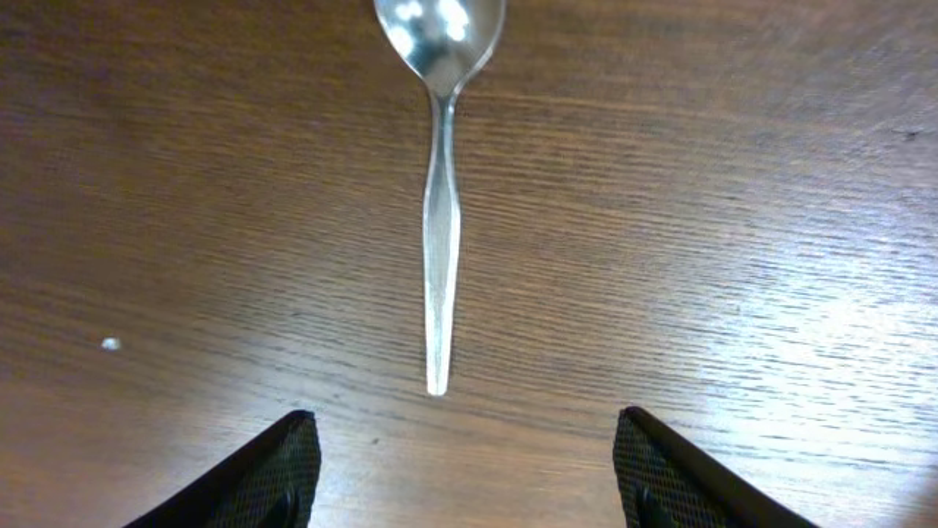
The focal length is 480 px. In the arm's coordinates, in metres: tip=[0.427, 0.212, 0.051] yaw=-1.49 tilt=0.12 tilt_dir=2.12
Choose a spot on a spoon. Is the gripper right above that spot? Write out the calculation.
Spoon: pixel (441, 31)
Spot straight below the gripper: (487, 286)
Gap right in the picture ≈ -0.011 m
Gap up in the picture ≈ 0.069 m
Picture right, in the arm's axes = (cos(yaw), sin(yaw)) = (cos(-1.49), sin(-1.49)) = (0.081, -0.997)
Picture up, in the arm's axes = (-sin(yaw), cos(yaw)) = (0.997, 0.081)
Move = gap right · picture right + gap up · picture up = -0.011 · (0.081, -0.997) + 0.069 · (0.997, 0.081) = (0.068, 0.017) m
Target = tip + move = (0.427, 0.212) + (0.068, 0.017) = (0.495, 0.229) m
Length of the move = √(0.068² + 0.017²) = 0.070 m
Lined up (within 0.02 m)? 0.070 ≥ 0.02, so no
